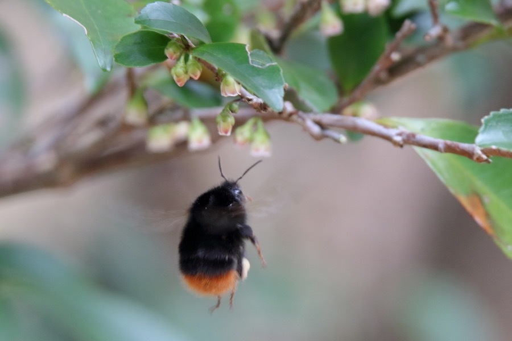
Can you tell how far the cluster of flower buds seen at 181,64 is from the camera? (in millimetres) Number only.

92

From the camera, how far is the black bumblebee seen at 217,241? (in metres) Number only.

0.115

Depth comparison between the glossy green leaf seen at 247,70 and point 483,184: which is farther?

point 483,184

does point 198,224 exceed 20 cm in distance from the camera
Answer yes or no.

No

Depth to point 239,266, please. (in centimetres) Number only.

11.9

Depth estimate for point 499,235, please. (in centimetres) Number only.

10.8

